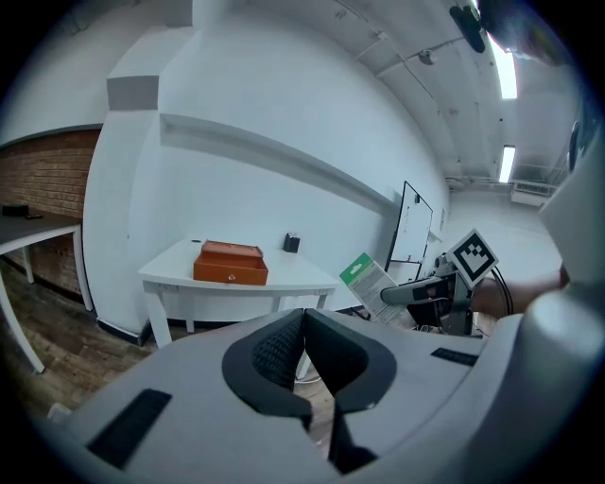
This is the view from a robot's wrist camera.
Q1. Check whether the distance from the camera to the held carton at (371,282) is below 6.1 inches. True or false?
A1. False.

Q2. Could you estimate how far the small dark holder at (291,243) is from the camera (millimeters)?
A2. 1191 millimeters.

